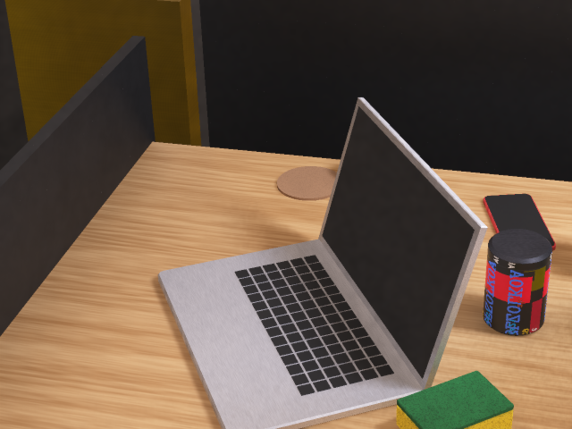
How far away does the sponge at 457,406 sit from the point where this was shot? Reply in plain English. From the lens, the sponge at 457,406 is about 1.18 m away.
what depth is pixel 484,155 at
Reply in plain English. In this image, the depth of pixel 484,155 is roughly 2.03 m.
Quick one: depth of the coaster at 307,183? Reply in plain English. The coaster at 307,183 is at a depth of 1.66 m.
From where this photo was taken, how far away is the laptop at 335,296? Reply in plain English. The range from the camera to the laptop at 335,296 is 1.40 m.
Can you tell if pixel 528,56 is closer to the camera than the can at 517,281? No.
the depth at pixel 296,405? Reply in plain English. The estimated depth of pixel 296,405 from the camera is 1.22 m.
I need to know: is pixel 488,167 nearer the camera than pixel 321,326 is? No.
